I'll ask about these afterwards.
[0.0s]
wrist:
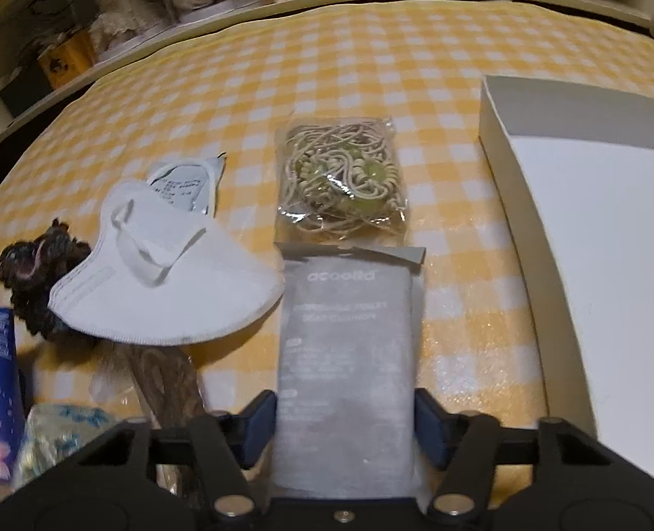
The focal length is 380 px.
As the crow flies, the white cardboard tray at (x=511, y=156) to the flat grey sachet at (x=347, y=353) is 0.134 meters.
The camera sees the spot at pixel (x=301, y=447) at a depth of 0.119 meters.
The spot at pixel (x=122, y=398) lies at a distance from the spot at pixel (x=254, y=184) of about 0.166 meters.
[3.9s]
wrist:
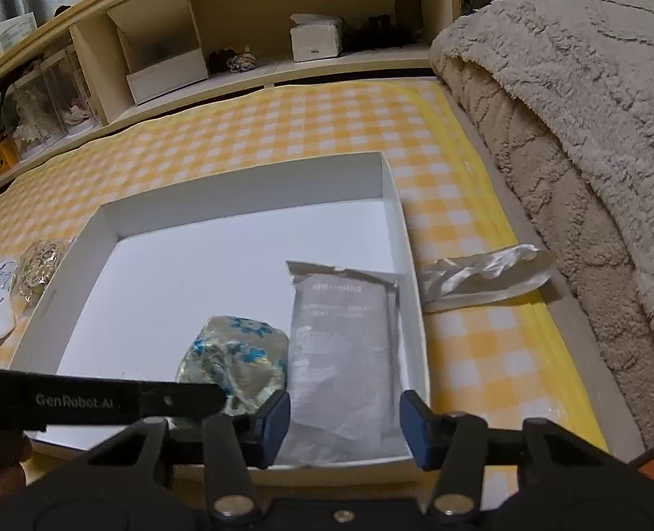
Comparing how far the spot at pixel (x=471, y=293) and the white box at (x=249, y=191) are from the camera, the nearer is the spot at pixel (x=471, y=293).
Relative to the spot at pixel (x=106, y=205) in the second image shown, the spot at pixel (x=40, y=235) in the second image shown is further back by 0.085 meters.
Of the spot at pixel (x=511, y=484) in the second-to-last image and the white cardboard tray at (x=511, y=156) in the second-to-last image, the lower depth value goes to the spot at pixel (x=511, y=484) in the second-to-last image.
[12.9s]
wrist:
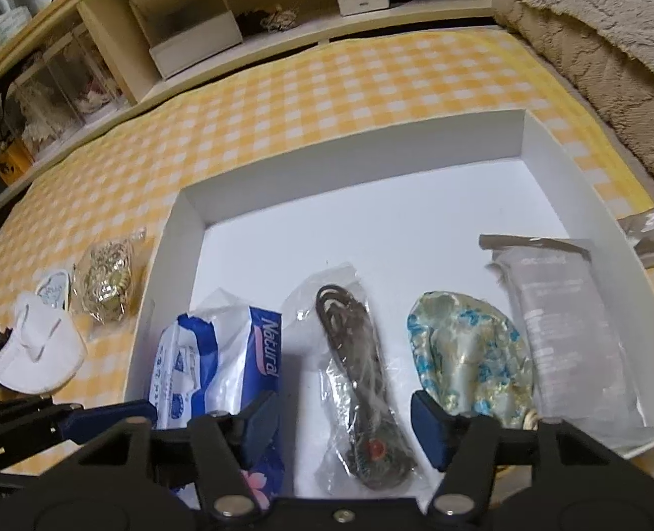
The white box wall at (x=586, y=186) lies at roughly 0.204 meters from the camera.
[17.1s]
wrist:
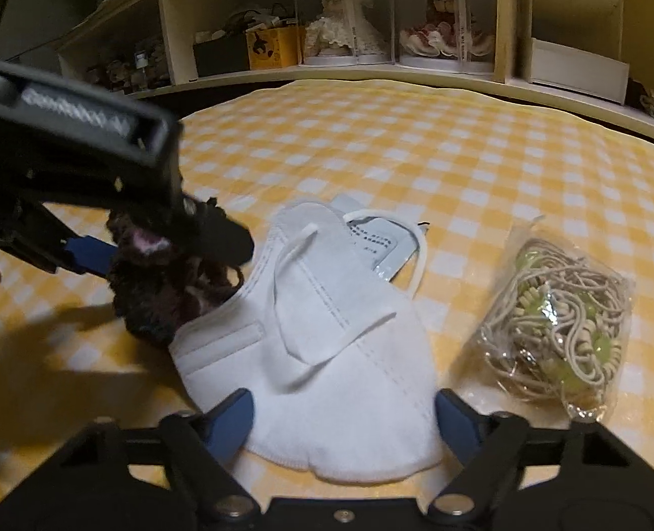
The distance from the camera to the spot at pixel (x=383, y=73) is 0.531 meters.
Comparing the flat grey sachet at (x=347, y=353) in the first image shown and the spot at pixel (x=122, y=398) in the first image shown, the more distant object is the spot at pixel (x=122, y=398) in the first image shown.
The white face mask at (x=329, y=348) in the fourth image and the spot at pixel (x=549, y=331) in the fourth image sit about 0.092 meters from each other.
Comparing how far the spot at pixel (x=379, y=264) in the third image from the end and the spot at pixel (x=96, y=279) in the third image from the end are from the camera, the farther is the spot at pixel (x=96, y=279) in the third image from the end.
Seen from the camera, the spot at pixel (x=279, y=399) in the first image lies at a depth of 0.130 meters.
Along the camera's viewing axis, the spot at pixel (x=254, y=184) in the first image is 0.261 meters out.
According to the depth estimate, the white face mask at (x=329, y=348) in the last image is 0.134 meters from the camera.
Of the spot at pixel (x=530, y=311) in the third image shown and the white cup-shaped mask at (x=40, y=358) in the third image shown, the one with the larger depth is the white cup-shaped mask at (x=40, y=358) in the third image shown.
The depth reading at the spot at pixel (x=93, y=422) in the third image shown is 0.160 meters.
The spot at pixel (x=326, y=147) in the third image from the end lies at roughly 0.441 meters from the camera.
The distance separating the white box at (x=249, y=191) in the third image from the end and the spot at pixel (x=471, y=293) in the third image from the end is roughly 0.228 meters.
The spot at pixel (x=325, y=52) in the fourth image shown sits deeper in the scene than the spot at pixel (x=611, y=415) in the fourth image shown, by 0.500 meters.
